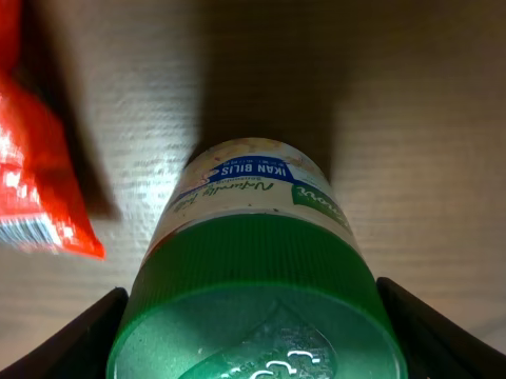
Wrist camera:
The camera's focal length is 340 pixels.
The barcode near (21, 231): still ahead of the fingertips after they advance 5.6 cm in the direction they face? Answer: no
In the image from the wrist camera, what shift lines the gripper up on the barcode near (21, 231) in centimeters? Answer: 8.1 cm left, 0.6 cm up
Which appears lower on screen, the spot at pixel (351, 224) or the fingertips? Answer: the fingertips
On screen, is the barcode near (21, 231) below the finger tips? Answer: no
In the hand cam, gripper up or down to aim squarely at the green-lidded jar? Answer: up
